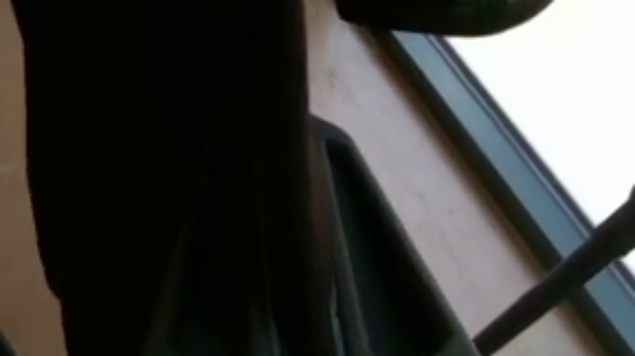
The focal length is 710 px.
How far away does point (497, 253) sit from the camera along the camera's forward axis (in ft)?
4.327

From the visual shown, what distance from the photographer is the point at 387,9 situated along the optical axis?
2.404ft

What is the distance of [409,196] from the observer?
134.8 cm

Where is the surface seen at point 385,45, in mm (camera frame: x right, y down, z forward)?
(140, -282, 1529)

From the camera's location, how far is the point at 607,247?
48.5 cm

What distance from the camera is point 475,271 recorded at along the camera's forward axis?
1.291 m

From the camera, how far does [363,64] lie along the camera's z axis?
4.926 feet

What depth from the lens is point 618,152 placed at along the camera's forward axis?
1.340 m

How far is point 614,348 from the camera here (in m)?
1.304

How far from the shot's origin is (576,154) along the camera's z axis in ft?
4.641
